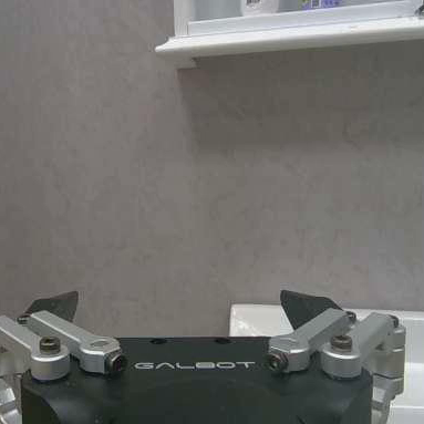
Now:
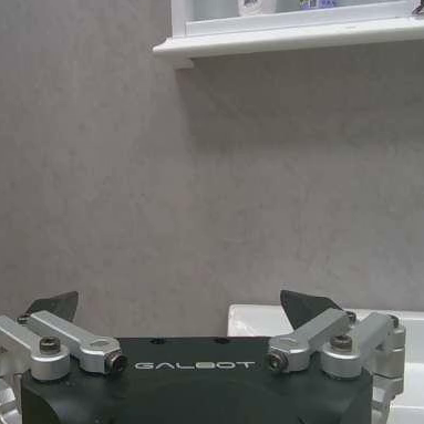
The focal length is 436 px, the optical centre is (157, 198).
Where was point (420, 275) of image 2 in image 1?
[421, 275]
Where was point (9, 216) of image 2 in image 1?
[11, 215]
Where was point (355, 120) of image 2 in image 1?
[357, 120]
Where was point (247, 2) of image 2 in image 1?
[249, 2]
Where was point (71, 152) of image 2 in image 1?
[73, 151]
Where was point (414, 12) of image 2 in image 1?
[417, 12]
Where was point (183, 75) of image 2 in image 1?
[185, 75]
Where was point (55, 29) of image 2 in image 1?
[58, 29]
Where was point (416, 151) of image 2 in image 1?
[418, 151]
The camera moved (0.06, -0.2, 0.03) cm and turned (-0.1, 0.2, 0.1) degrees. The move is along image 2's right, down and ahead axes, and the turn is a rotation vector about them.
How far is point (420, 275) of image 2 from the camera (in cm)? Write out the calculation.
Same point in image 1: (421, 275)
Lens distortion: small
With the camera's turn undone = (421, 275) rotated by (0.1, -0.2, -0.1) degrees = (419, 274)
Parallax in x = 419 − 420 = -1 px, too small to triangulate
Depth by eye ≈ 61.5 cm
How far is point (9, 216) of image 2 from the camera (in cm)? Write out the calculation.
Same point in image 1: (11, 215)
Lens distortion: small
With the camera's turn undone = (11, 215) rotated by (0.1, -0.2, -0.1) degrees = (9, 215)
Parallax in y = 215 − 216 = -1 px, too small to triangulate
Depth by eye ≈ 75.6 cm
